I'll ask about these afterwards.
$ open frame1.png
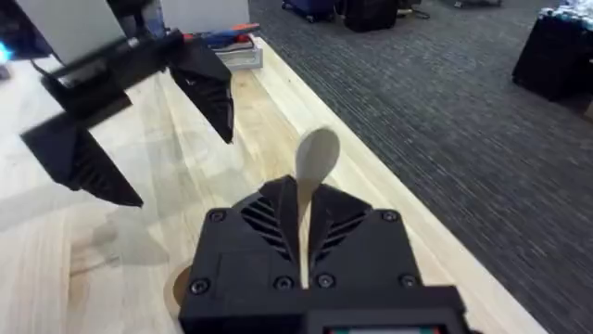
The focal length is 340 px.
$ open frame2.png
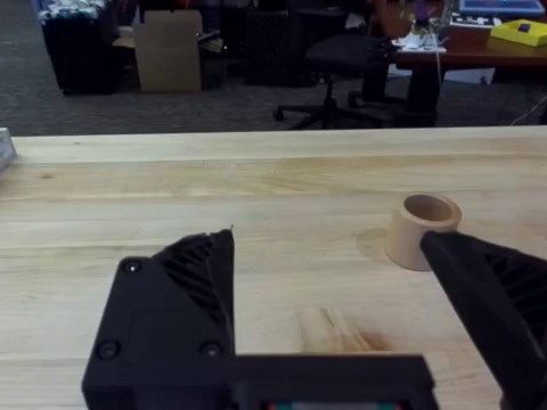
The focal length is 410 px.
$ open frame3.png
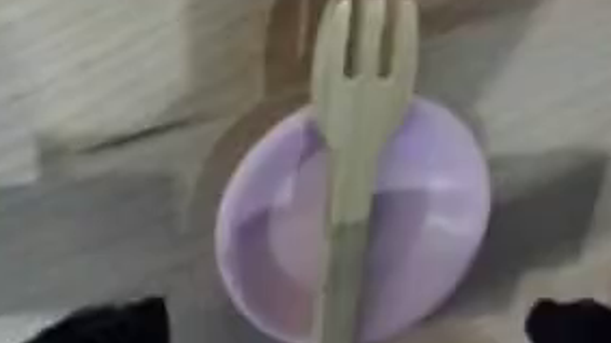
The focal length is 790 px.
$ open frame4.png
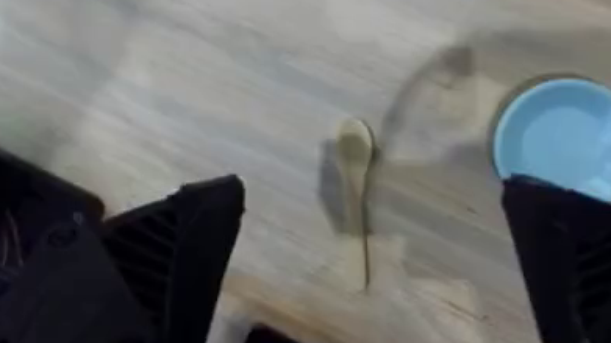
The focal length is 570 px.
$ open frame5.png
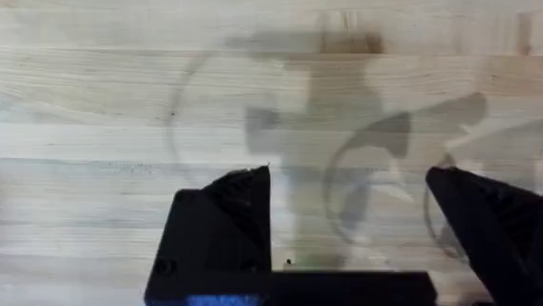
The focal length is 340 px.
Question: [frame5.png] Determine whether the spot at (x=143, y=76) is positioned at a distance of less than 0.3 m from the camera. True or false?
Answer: False.

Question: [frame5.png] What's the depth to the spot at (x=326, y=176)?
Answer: 0.43 m, roughly.

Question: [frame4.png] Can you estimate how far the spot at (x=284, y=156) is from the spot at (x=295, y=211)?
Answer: approx 0.04 m

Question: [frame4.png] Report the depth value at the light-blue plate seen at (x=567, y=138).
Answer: 0.31 m or so.

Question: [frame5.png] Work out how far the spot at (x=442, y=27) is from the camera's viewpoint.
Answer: It's about 0.39 m away.

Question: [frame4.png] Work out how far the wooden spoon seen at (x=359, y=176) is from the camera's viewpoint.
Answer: Close to 0.35 m.

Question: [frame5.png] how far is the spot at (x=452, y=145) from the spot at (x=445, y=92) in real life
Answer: That's roughly 0.07 m.

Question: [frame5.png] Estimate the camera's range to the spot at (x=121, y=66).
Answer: Estimated at 0.42 m.

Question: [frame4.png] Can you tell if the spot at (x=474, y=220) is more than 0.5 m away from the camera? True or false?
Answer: False.

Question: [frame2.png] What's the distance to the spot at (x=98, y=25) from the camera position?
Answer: The camera is 2.78 m from the spot at (x=98, y=25).

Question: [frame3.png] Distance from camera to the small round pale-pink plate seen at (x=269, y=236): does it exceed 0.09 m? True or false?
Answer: True.

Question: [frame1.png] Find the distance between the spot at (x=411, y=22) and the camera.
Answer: It's roughly 3.94 m from the lens.

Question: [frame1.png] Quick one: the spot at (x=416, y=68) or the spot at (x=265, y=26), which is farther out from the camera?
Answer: It's the spot at (x=265, y=26).

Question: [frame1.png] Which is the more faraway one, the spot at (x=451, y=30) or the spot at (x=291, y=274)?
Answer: I'd go with the spot at (x=451, y=30).

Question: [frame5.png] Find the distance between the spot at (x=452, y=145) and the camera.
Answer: Approximately 0.42 m.

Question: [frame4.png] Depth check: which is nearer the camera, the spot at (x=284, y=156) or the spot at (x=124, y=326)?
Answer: Pretty sure it's the spot at (x=124, y=326).

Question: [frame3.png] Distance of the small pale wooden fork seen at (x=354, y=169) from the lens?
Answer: That's 0.22 m.

